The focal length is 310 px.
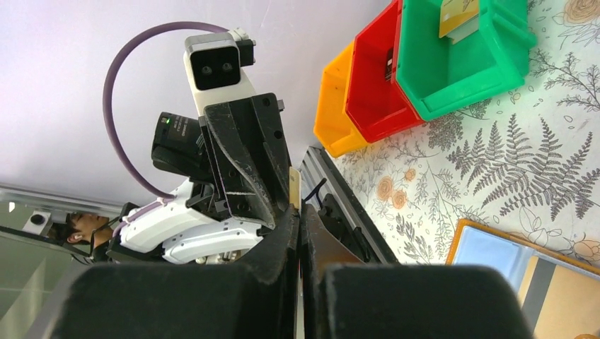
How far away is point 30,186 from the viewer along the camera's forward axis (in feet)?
2.31

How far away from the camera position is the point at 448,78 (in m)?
0.40

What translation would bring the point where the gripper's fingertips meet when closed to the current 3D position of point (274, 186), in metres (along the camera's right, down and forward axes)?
(-0.021, -0.008, 0.086)

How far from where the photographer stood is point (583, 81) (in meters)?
0.26

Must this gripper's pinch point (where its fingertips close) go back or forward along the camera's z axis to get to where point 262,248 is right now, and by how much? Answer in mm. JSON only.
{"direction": "back", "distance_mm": 58}

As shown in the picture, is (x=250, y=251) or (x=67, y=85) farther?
(x=67, y=85)

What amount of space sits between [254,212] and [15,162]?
72.8 centimetres

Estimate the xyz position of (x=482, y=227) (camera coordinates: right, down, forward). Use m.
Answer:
(0.183, 0.055, 0.309)

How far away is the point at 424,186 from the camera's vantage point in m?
0.40

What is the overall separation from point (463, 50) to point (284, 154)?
0.30m

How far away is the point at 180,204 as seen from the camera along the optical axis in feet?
1.40

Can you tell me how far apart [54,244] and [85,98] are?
1.143 feet

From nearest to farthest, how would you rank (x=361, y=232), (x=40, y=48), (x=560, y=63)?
(x=560, y=63)
(x=361, y=232)
(x=40, y=48)

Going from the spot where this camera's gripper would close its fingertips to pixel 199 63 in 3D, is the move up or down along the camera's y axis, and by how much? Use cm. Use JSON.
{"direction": "up", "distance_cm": 10.9}

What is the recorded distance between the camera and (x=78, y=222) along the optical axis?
752 mm

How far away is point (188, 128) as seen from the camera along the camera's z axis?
33.4 centimetres

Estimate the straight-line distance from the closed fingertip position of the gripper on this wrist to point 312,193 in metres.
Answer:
0.55

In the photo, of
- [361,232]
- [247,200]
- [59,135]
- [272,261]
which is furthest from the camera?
[59,135]

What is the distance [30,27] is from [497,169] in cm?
78.0

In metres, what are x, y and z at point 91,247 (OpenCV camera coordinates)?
(-0.529, 0.187, 0.759)

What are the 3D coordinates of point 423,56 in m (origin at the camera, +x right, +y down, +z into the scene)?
(0.154, -0.149, 0.389)

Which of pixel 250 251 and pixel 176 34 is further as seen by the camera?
pixel 176 34

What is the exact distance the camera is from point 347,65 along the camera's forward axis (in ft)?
1.88

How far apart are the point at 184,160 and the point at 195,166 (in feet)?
0.05

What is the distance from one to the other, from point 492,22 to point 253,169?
9.79 inches

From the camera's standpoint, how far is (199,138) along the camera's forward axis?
1.102 feet

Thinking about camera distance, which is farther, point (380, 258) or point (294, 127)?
point (294, 127)
